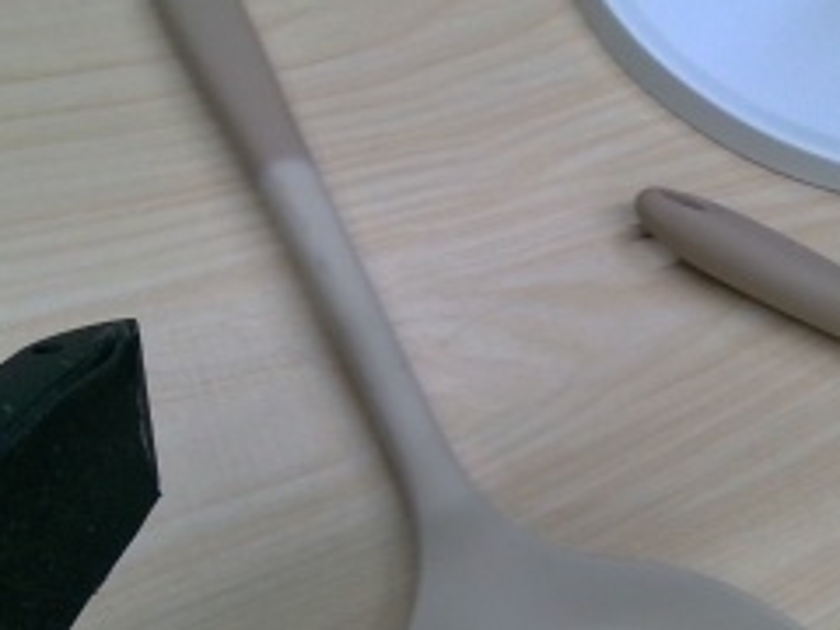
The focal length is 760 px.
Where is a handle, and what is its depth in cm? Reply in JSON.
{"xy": [719, 239], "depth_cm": 21.1}
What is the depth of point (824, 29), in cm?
26.8
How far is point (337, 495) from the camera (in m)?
0.180
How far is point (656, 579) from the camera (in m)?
0.181
